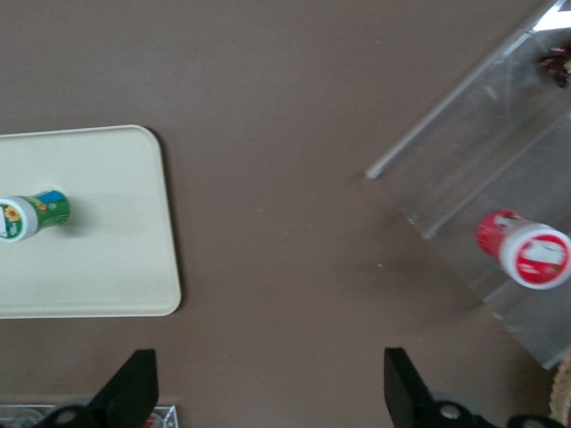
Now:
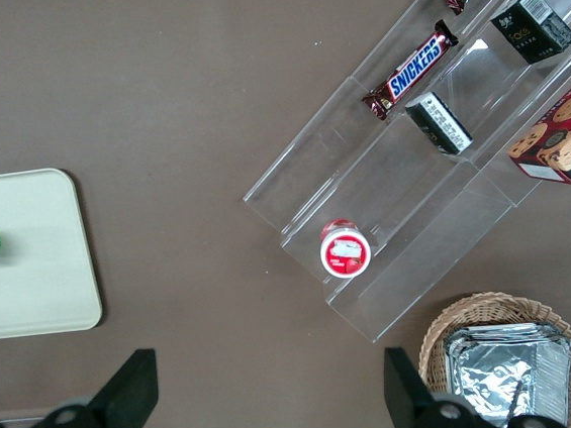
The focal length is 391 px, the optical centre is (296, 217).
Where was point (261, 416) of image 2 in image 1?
[352, 426]
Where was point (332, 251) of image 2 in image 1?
[526, 254]
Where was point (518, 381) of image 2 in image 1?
out of view
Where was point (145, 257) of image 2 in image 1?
[236, 238]
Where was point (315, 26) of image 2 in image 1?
out of view
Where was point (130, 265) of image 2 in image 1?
[218, 247]
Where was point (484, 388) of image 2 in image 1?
out of view
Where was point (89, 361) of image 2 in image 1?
[161, 351]
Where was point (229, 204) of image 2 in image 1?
[345, 182]
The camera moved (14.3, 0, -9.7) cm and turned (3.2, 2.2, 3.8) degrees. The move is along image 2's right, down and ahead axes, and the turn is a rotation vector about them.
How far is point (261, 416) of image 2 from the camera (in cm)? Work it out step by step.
In image 1: (352, 426)
Lens distortion: small
Corrected for the turn = (352, 426) rotated by (-3.2, -2.2, -3.8) degrees = (353, 450)
Parallax in x = 353 − 261 = 92 px
Pixels from centre = 353 − 296 = 57 px
Depth = (focal length × move right − pixels from centre × move ahead) ÷ parallax = (391 × 14.3 − 57 × (-9.7)) ÷ 92 = (5591.3 − (-552.9)) ÷ 92 = 6144.2 ÷ 92 = 66.8 cm
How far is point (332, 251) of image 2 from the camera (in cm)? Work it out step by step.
In image 1: (526, 254)
Lens distortion: small
Corrected for the turn = (526, 254) rotated by (-3.2, -2.2, -3.8) degrees = (510, 260)
Parallax in x = 510 − 332 = 178 px
Pixels from centre = 510 − 296 = 214 px
Depth = (focal length × move right − pixels from centre × move ahead) ÷ parallax = (391 × 14.3 − 214 × (-9.7)) ÷ 178 = (5591.3 − (-2075.8)) ÷ 178 = 7667.1 ÷ 178 = 43.1 cm
